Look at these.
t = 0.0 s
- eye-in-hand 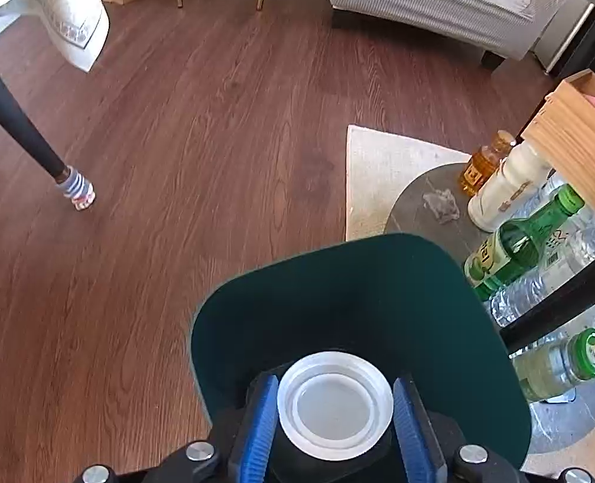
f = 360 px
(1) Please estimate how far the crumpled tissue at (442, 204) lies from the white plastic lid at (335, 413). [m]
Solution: Going straight from the crumpled tissue at (442, 204) to the white plastic lid at (335, 413) covers 0.463 m.
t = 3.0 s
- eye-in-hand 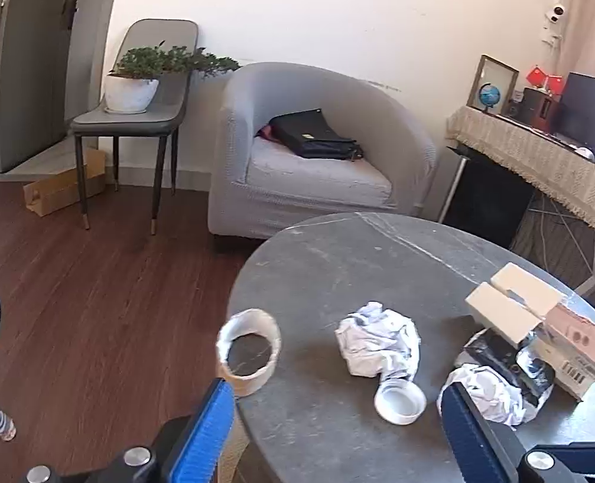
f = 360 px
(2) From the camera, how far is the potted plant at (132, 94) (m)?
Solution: From the lens, the potted plant at (132, 94) is about 1.176 m away.
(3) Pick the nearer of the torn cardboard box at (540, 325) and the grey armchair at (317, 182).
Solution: Comparing how far the torn cardboard box at (540, 325) and the grey armchair at (317, 182) are from the camera, the nearer is the torn cardboard box.
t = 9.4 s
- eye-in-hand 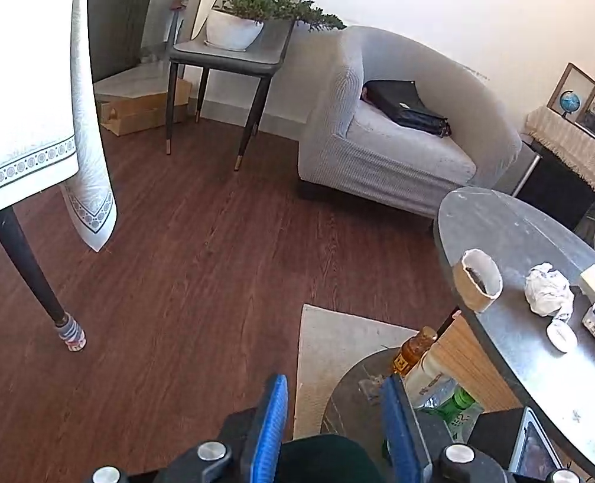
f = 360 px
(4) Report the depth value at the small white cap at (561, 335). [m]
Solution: Measured from the camera, the small white cap at (561, 335) is 0.246 m away.
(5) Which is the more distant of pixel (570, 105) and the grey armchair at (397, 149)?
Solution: Out of pixel (570, 105) and the grey armchair at (397, 149), the one further from the camera is pixel (570, 105).
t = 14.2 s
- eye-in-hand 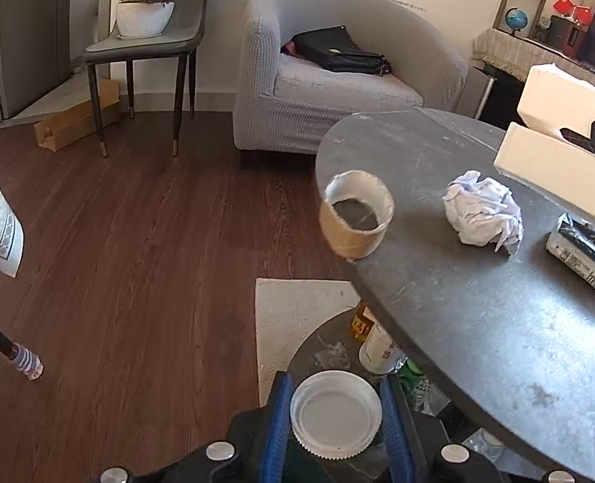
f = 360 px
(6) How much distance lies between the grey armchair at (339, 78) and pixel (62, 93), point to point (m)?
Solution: Going straight from the grey armchair at (339, 78) to pixel (62, 93) covers 1.888 m.
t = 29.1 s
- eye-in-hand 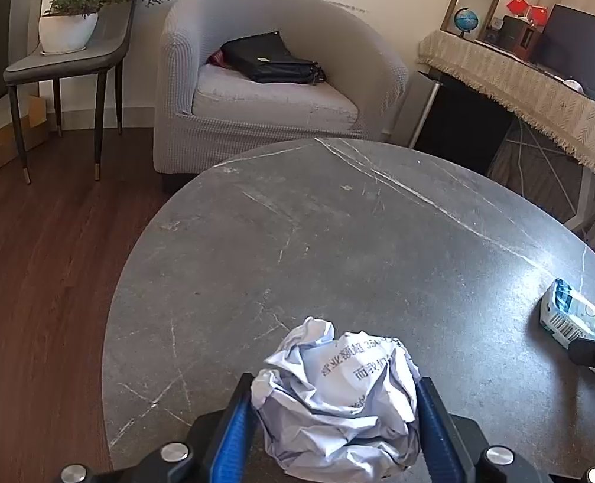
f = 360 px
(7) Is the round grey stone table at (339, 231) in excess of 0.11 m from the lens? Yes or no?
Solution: Yes.
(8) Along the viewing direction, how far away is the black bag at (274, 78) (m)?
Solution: The black bag at (274, 78) sits 1.054 m from the camera.
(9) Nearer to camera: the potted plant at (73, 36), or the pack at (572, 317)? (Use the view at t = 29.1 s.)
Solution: Looking at the potted plant at (73, 36) and the pack at (572, 317), the camera sits closer to the pack.
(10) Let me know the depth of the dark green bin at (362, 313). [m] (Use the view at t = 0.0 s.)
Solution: The range from the camera to the dark green bin at (362, 313) is 0.405 m.
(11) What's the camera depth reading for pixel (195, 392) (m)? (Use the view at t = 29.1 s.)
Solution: Pixel (195, 392) has a depth from the camera of 0.128 m.
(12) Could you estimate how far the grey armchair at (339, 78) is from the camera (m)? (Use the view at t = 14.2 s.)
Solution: The depth at the grey armchair at (339, 78) is 1.064 m.
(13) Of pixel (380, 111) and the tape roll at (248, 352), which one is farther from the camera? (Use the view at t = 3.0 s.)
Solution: Looking at the tape roll at (248, 352) and pixel (380, 111), the one further back is pixel (380, 111).
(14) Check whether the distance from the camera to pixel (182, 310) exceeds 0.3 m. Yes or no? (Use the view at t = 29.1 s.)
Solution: No.
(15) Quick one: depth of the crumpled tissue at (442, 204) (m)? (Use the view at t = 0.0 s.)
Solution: The crumpled tissue at (442, 204) has a depth from the camera of 0.512 m.
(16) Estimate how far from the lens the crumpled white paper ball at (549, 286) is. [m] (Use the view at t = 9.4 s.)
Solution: The distance between the lens and the crumpled white paper ball at (549, 286) is 0.256 m.
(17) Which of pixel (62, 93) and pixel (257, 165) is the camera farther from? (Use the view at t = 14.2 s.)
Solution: Depth comparison of pixel (62, 93) and pixel (257, 165): the farther is pixel (62, 93).
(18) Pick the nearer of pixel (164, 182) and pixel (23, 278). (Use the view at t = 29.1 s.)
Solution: Of pixel (23, 278) and pixel (164, 182), the one nearer the lens is pixel (23, 278).
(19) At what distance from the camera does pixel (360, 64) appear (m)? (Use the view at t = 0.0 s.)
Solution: Pixel (360, 64) has a depth from the camera of 0.941 m.
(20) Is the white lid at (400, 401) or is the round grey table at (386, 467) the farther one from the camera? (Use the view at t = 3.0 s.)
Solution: Between the white lid at (400, 401) and the round grey table at (386, 467), the one lying at greater depth is the white lid.
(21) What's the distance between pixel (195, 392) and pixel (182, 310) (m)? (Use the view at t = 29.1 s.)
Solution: Pixel (195, 392) and pixel (182, 310) are 0.042 m apart.
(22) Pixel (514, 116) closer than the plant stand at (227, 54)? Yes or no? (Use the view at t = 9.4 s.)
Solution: No.
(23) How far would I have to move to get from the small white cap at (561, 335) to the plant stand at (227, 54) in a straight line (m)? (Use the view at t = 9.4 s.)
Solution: The Euclidean distance from the small white cap at (561, 335) to the plant stand at (227, 54) measures 1.293 m.
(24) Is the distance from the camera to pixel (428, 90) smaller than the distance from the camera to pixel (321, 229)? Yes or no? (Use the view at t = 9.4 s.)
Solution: No.
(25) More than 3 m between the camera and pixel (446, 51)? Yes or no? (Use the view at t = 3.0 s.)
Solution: No.
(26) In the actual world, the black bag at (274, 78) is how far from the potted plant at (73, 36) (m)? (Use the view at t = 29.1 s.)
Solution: Going straight from the black bag at (274, 78) to the potted plant at (73, 36) covers 0.721 m.
